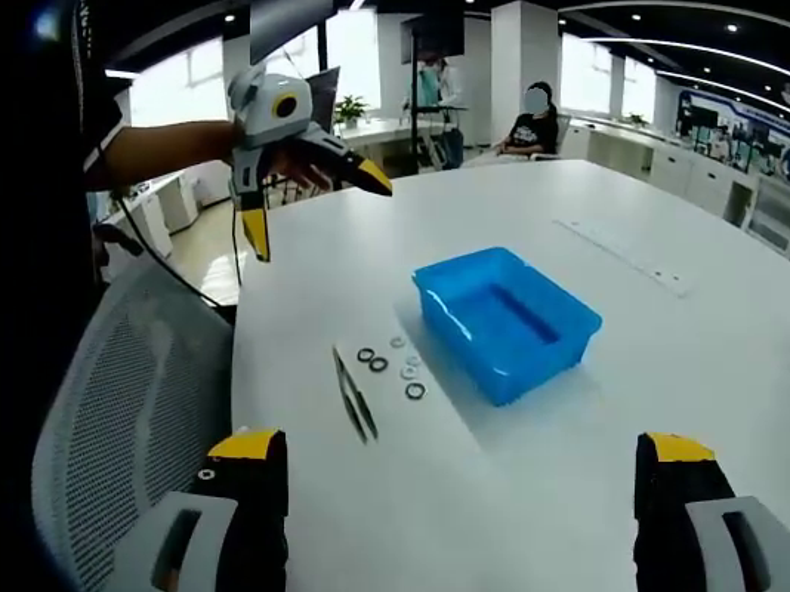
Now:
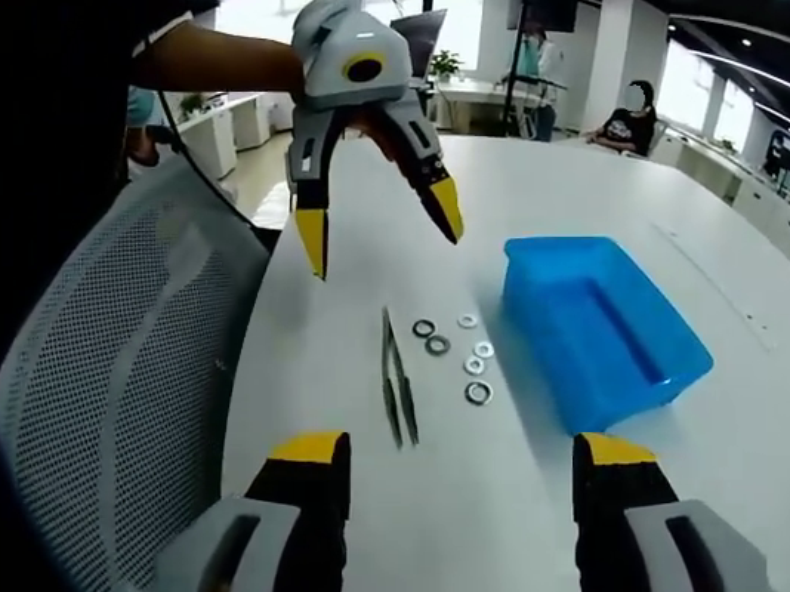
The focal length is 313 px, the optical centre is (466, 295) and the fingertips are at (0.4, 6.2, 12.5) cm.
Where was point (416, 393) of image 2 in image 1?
[369, 402]
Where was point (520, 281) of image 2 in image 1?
[430, 302]
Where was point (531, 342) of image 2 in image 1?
[449, 345]
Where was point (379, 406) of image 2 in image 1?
[344, 416]
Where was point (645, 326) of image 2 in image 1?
[543, 308]
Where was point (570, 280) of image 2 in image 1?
[475, 289]
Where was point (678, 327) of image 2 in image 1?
[568, 302]
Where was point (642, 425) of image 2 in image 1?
[560, 386]
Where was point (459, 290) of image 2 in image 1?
[387, 320]
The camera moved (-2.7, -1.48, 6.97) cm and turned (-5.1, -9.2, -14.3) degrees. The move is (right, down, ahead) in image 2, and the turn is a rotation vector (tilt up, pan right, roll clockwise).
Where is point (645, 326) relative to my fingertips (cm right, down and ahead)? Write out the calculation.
In image 1: (543, 308)
Lens distortion: too large to triangulate
Estimated depth ≈ 24.6 cm
Right of the camera ≈ 16.0 cm
Down from the camera ≈ 2.7 cm
From the fingertips = (right, down, depth) - fingertips = (16.0, 2.7, 24.6) - (0.4, 6.2, 12.5) = (15.6, -3.5, 12.1) cm
Between the fingers? no
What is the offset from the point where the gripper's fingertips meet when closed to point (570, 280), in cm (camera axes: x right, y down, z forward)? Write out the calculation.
In image 1: (475, 289)
Lens distortion: too large to triangulate
Estimated depth ≈ 30.5 cm
Right of the camera ≈ 10.5 cm
Down from the camera ≈ -1.5 cm
From the fingertips = (right, down, depth) - fingertips = (10.5, -1.5, 30.5) - (0.4, 6.2, 12.5) = (10.1, -7.7, 18.0) cm
Between the fingers? no
